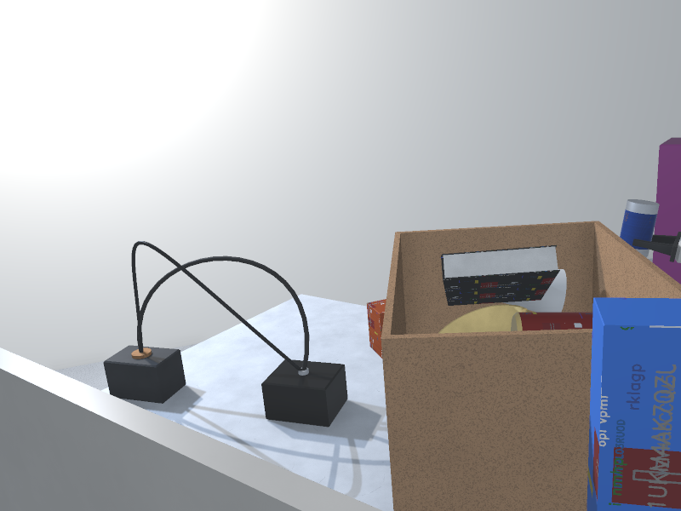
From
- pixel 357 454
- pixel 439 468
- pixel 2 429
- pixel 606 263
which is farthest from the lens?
pixel 606 263

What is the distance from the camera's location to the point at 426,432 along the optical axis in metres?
0.57

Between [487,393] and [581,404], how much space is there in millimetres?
84

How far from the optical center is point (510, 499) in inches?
22.75

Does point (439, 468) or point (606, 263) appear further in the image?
point (606, 263)

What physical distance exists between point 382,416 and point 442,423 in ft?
0.91

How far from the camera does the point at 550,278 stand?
27.15 inches

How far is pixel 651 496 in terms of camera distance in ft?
1.43

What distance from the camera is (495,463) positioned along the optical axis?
0.57 metres

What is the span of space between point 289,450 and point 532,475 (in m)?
0.32

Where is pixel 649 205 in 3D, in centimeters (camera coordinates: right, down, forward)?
(48.7, -7.8, 94.6)

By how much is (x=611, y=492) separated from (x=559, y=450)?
0.376 ft

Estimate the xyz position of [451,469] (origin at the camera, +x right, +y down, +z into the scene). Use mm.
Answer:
(107, 206, 576)

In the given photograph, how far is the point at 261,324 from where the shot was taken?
1202 mm

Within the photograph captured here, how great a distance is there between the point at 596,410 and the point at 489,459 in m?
0.15

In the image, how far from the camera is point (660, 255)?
7.593 feet

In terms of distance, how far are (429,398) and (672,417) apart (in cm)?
20.6

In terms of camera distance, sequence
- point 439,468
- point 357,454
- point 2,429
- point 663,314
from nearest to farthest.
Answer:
1. point 663,314
2. point 2,429
3. point 439,468
4. point 357,454

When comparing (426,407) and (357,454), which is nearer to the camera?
(426,407)

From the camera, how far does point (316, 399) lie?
809 millimetres

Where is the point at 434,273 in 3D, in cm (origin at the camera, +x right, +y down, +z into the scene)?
(14.6, 2.8, 93.1)

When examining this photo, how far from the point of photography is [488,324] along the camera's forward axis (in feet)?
2.88

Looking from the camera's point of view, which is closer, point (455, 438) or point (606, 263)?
point (455, 438)
